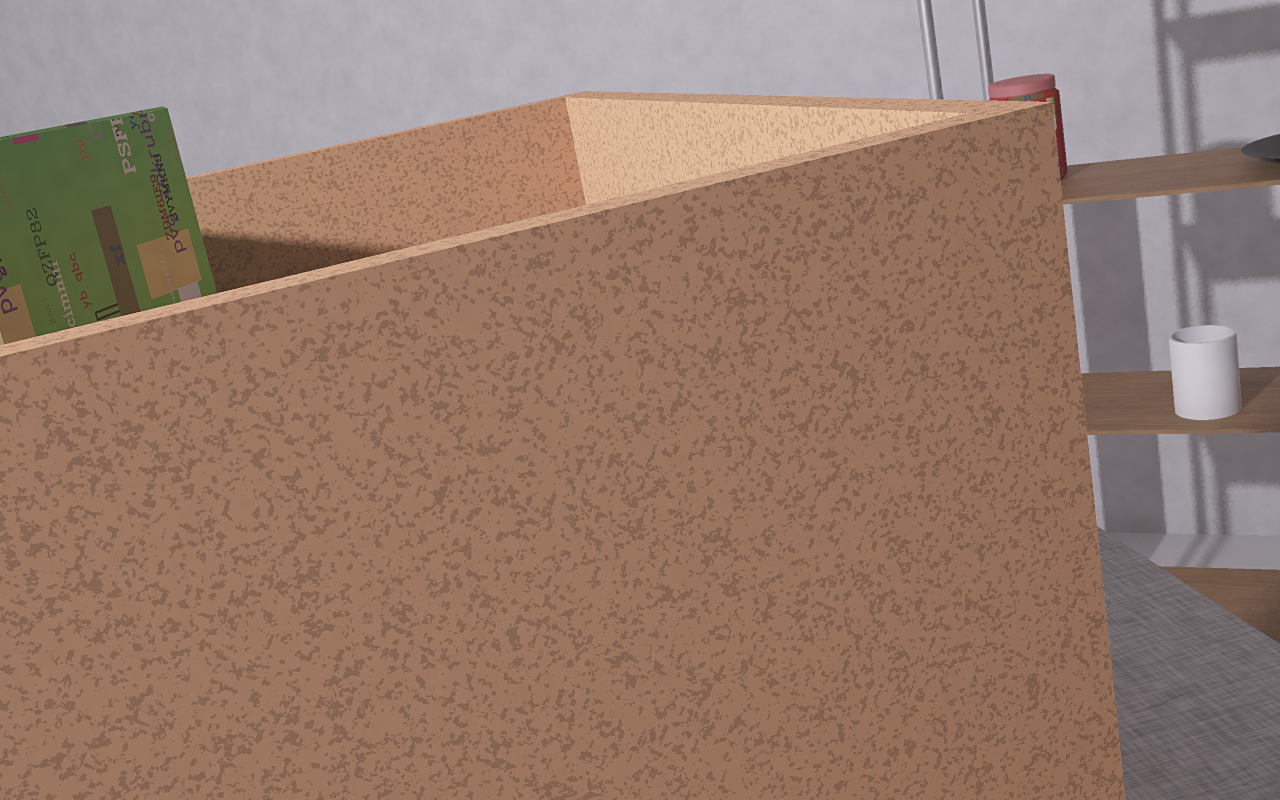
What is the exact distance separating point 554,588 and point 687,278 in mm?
61

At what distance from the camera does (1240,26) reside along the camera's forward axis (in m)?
2.33

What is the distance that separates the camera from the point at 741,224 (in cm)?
25.8

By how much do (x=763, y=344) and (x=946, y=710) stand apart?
0.294 feet

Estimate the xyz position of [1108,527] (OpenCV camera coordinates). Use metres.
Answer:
(0.882, 0.240, 2.712)

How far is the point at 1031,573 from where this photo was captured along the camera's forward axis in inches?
11.64

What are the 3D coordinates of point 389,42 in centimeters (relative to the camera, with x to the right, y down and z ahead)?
(-53.9, -76.9, 309.6)

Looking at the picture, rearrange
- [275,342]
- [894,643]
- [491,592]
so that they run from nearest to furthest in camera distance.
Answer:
[275,342] < [491,592] < [894,643]

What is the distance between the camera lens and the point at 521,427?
252 mm

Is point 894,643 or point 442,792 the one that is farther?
point 894,643

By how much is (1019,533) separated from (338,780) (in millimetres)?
142

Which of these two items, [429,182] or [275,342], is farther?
[429,182]

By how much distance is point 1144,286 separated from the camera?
8.308ft

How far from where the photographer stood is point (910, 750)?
0.29m

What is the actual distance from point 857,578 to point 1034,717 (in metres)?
0.06

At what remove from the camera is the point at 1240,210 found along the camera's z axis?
241.8 centimetres

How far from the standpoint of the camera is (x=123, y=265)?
377mm

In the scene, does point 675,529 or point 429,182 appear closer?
point 675,529

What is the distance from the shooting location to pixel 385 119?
3.17 metres

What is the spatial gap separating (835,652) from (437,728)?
0.261 ft

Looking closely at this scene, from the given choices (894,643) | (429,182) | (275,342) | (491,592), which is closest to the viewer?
(275,342)

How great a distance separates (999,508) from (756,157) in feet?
0.44

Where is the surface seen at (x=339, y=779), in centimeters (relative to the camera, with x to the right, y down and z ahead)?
(-5.3, 6.7, 25.4)
